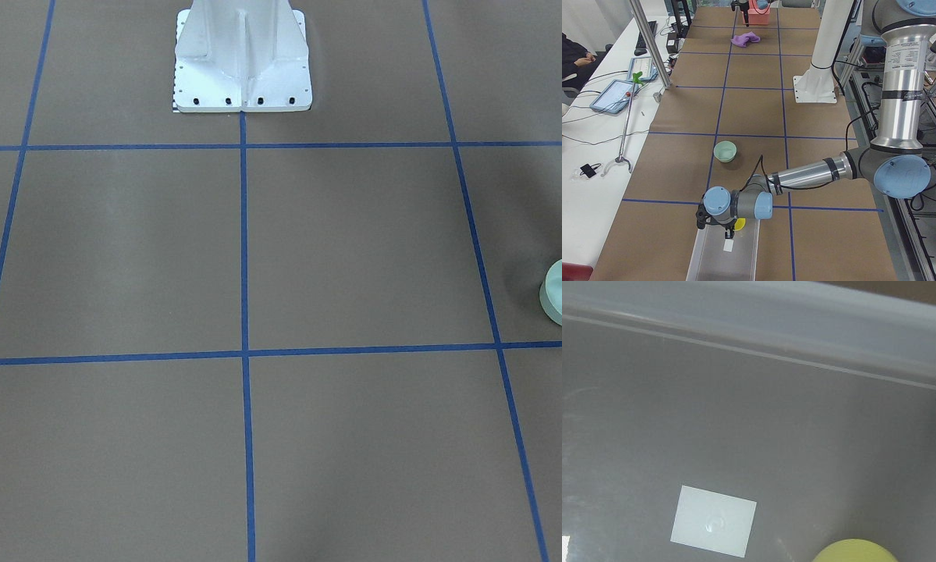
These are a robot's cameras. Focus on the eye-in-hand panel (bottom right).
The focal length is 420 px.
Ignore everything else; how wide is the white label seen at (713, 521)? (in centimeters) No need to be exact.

4cm

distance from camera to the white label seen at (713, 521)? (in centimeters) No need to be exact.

25cm

